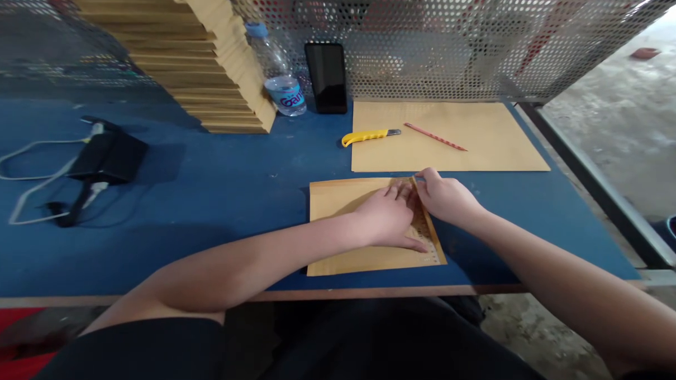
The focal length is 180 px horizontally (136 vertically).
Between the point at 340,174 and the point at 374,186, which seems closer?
the point at 374,186

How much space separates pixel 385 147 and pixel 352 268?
32.7 cm

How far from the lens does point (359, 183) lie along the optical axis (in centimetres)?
33.8

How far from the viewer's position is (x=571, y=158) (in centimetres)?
37.7

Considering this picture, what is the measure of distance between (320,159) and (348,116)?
0.632 ft

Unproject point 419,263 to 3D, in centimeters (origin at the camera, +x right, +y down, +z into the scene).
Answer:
(12.7, 15.3, 26.3)

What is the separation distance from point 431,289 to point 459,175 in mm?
282

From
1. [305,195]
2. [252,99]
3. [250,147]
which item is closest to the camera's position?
[305,195]

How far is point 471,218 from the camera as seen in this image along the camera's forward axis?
0.717 ft

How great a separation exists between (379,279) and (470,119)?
543 mm

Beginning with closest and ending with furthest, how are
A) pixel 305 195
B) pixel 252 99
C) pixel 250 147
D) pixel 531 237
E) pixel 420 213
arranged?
pixel 531 237 < pixel 420 213 < pixel 305 195 < pixel 252 99 < pixel 250 147

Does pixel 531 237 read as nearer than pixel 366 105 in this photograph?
Yes

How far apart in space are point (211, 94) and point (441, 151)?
0.486 metres

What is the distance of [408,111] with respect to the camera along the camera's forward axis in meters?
0.458

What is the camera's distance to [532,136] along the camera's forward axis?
0.382m

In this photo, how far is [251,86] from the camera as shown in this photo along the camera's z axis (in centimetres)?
39.3

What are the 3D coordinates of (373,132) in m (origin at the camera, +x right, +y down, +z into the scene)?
(0.084, -0.178, 0.408)

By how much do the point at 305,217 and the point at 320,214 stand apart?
0.033 m

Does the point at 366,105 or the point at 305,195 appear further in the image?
the point at 366,105

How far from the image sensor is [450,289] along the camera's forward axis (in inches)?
9.61

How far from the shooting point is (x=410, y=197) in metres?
0.311

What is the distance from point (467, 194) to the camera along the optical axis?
24.5 centimetres

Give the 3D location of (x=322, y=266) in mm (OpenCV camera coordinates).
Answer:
(-22, 152, 275)
